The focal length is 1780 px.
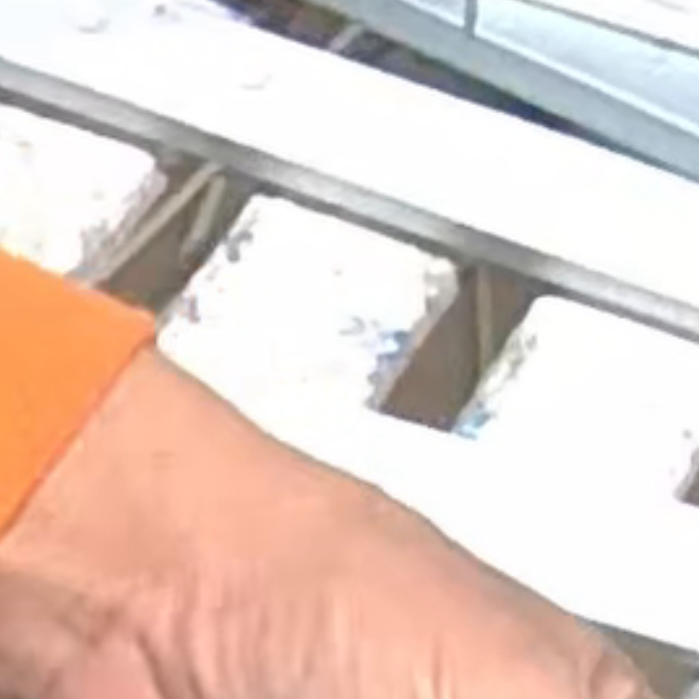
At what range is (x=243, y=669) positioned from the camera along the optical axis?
0.863 feet

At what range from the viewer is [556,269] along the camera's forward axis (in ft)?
1.749

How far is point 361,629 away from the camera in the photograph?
0.258 meters

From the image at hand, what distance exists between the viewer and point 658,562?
502 millimetres

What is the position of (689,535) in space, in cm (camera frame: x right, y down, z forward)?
(9.7, 5.3, 50.4)

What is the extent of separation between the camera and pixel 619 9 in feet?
1.714

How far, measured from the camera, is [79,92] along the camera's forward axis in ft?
1.792

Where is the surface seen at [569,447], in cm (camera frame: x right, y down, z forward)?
(6.5, 2.9, 52.4)

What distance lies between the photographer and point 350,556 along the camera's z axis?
0.267 meters

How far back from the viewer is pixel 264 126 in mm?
532

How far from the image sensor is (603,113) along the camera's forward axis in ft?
1.733

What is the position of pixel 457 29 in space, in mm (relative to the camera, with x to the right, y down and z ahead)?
(32, -94, 524)
